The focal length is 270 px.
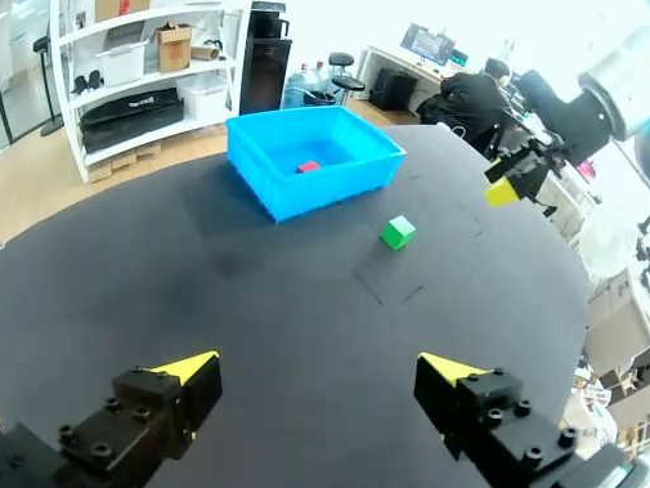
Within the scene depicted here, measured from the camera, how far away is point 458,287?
1.107ft

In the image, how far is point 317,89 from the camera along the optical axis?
2.00 meters

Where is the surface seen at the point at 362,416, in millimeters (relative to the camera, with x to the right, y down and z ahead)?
(35, 157, 210)

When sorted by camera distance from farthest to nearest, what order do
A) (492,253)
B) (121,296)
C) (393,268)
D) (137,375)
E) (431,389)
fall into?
1. (492,253)
2. (393,268)
3. (121,296)
4. (431,389)
5. (137,375)

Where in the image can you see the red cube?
(309,168)

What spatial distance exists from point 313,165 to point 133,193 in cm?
26.6

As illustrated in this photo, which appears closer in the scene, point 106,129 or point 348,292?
point 348,292

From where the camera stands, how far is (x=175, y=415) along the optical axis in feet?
0.20

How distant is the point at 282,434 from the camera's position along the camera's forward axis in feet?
0.61

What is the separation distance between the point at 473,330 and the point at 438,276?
8.8 cm

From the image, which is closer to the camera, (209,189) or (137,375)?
(137,375)

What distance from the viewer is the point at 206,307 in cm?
24.4

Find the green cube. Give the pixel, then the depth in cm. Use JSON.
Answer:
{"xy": [397, 232], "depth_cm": 33.7}

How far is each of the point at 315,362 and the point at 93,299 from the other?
24.9 cm

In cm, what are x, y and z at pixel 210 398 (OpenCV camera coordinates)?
(-4.6, 6.2, 8.9)

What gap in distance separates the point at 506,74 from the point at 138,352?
2357 mm

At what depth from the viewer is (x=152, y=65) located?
3.542ft

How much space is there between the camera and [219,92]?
1.48 metres

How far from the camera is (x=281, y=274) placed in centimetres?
28.9
